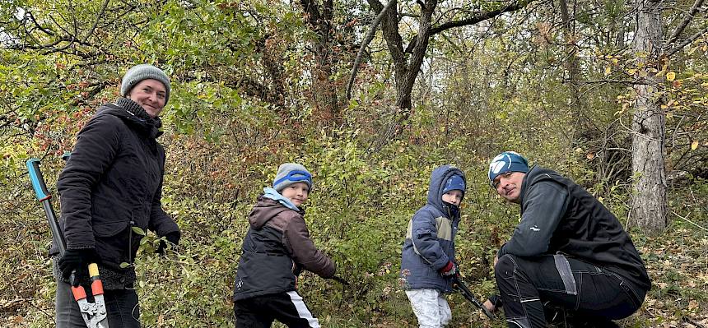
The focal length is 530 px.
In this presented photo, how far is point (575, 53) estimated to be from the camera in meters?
6.62

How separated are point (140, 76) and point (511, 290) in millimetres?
2751

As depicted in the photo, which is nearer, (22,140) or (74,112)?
(74,112)

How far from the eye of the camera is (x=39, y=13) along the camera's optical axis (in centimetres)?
851

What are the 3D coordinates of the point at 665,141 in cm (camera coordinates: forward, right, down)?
(648, 382, -27)

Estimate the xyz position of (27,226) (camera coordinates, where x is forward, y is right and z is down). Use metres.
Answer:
(6.20, -3.82, 0.73)

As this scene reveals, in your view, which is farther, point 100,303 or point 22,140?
point 22,140

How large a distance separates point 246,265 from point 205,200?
204 cm

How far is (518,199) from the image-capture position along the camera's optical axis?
393cm

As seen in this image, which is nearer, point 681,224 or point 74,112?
point 74,112

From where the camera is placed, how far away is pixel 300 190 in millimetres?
3715

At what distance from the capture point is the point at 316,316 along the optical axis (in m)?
4.48

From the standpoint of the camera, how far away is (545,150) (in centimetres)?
670

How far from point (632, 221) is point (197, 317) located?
537 centimetres

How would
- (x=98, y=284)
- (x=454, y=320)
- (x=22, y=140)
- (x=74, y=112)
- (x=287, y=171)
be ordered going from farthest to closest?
1. (x=22, y=140)
2. (x=74, y=112)
3. (x=454, y=320)
4. (x=287, y=171)
5. (x=98, y=284)

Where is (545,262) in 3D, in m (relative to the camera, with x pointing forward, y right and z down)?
(3.60, 1.30, 0.67)

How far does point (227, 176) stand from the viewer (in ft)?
17.4

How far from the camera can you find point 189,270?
3.77 m

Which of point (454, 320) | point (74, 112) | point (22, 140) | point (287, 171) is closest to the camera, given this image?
point (287, 171)

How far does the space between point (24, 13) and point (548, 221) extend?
287 inches

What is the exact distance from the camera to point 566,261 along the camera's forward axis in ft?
11.7

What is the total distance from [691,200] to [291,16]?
6621 mm

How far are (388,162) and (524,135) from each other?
347 cm
